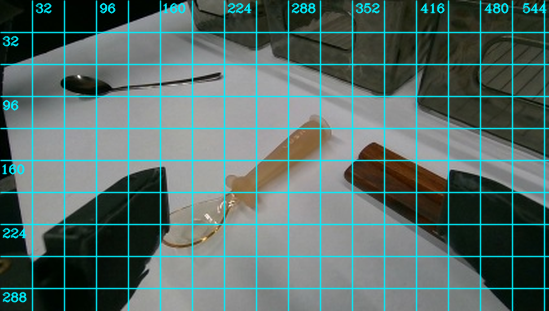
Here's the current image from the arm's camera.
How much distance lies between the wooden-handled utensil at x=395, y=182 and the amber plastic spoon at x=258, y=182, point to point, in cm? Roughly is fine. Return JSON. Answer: {"estimate_cm": 8}
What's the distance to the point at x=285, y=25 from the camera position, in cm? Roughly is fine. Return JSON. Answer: {"estimate_cm": 27}
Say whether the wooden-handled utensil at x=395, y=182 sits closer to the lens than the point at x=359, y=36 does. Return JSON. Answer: {"estimate": true}
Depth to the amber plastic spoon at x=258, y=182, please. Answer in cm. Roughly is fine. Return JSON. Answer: {"estimate_cm": 18}
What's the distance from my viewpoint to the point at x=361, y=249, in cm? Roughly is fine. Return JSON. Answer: {"estimate_cm": 14}
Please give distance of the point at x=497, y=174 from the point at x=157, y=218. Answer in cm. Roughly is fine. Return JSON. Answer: {"estimate_cm": 18}
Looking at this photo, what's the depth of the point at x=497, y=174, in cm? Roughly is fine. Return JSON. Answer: {"estimate_cm": 16}
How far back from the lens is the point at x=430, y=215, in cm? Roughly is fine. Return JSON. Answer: {"estimate_cm": 14}
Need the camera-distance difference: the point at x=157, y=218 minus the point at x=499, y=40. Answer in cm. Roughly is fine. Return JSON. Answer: {"estimate_cm": -7}
